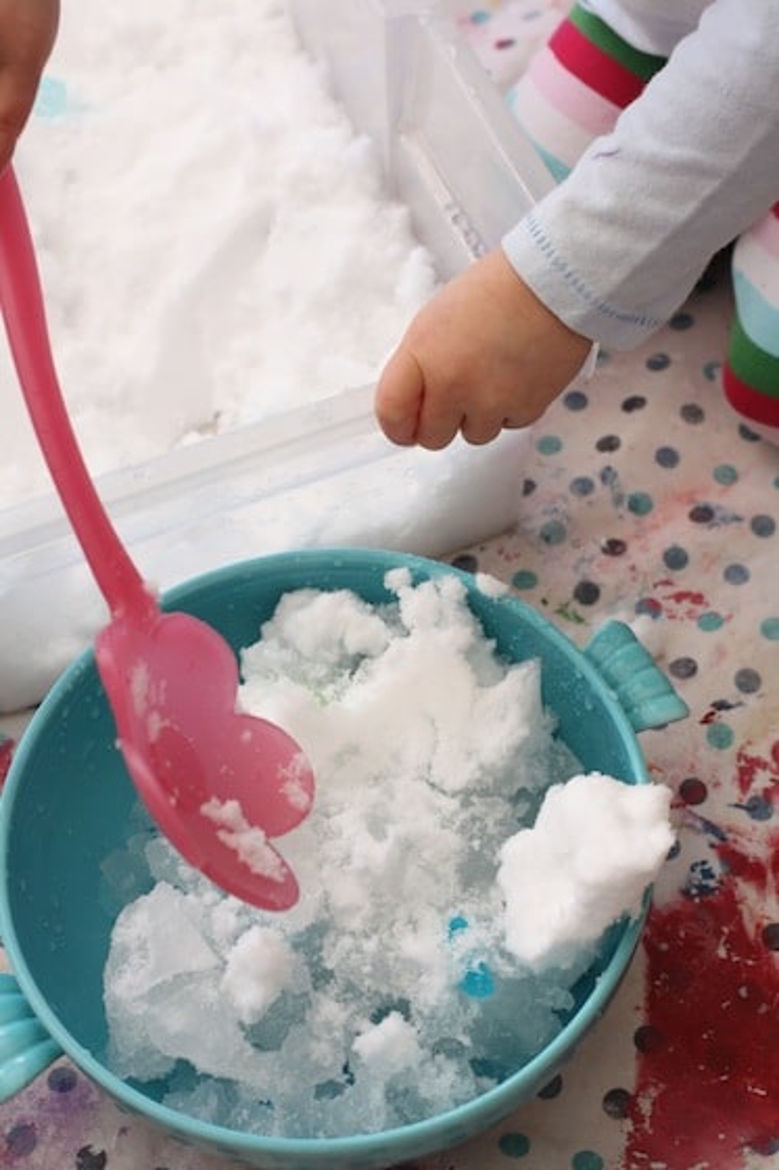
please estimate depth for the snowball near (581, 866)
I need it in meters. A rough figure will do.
0.72
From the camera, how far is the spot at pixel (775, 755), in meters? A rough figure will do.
0.87
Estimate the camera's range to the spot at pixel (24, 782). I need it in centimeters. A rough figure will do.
79
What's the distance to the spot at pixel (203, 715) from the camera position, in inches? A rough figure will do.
29
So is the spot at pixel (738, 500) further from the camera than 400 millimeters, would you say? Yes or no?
yes
